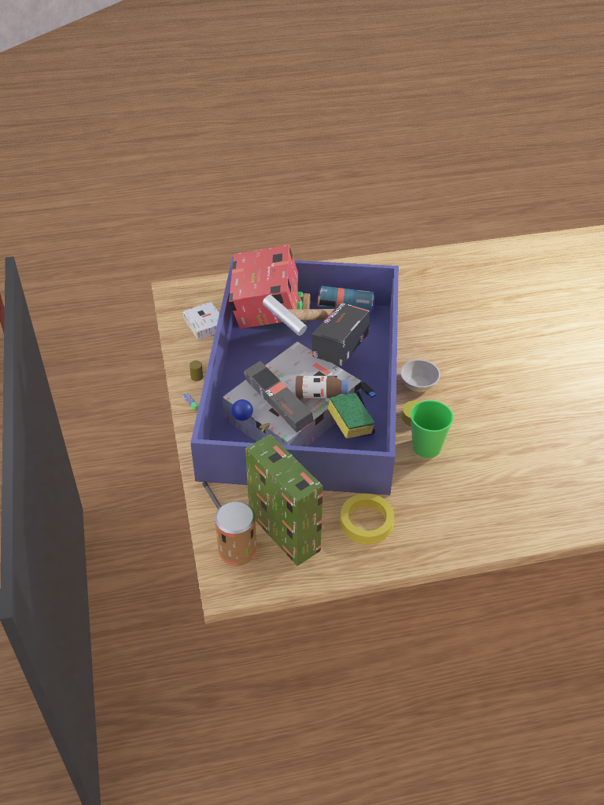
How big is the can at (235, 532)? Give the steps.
Actual size ≈ 12.3 cm
Opposite edges: (234, 501), (237, 564)
Size in the image = sqrt((237 - 234)^2 + (564 - 501)^2) = 63 px
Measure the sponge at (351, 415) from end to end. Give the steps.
Actual size ≈ 9.8 cm
Opposite edges: (339, 396), (363, 435)
Size in the image = sqrt((363 - 339)^2 + (435 - 396)^2) = 46 px
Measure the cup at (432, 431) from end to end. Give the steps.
Actual size ≈ 11.8 cm
Opposite edges: (432, 400), (432, 457)
Size in the image = 457 - 400 = 57 px
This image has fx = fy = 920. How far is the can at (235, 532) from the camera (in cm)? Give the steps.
Depth = focal length * actual size / size in the image = 920 * 12.3 / 63 = 179.6 cm
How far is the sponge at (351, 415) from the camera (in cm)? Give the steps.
Depth = focal length * actual size / size in the image = 920 * 9.8 / 46 = 196.0 cm
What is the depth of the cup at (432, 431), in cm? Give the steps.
Depth = focal length * actual size / size in the image = 920 * 11.8 / 57 = 190.5 cm
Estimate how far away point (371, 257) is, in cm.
240.4
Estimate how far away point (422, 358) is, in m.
2.139
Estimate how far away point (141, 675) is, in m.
2.520
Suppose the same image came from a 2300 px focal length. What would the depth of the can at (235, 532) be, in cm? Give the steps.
Depth = focal length * actual size / size in the image = 2300 * 12.3 / 63 = 449.0 cm
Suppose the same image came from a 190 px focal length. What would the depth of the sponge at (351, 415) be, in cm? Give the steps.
Depth = focal length * actual size / size in the image = 190 * 9.8 / 46 = 40.5 cm
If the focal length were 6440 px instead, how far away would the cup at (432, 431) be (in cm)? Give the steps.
Depth = focal length * actual size / size in the image = 6440 * 11.8 / 57 = 1333.2 cm
